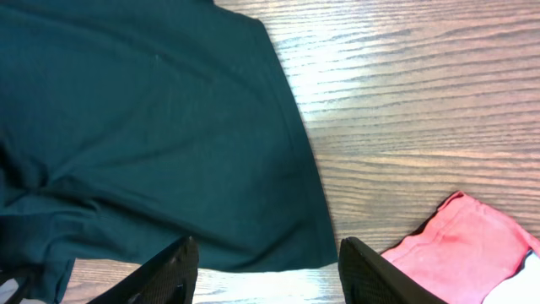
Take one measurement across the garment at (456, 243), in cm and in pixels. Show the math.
Actual span ≈ 9.5 cm
Opposite edges: (432, 216), (494, 286)
Span in pixels = √((494 − 432)² + (286 − 216)²) = 94 px
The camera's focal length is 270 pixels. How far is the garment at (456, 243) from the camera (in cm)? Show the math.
Depth = focal length × actual span / span in pixels = 270 × 9.5 / 94 = 27.3 cm
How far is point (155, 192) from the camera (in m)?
0.319
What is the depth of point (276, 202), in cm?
30.1
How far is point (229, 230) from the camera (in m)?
0.313
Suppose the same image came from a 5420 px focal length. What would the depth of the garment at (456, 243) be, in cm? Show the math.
Depth = focal length × actual span / span in pixels = 5420 × 9.5 / 94 = 547.8 cm
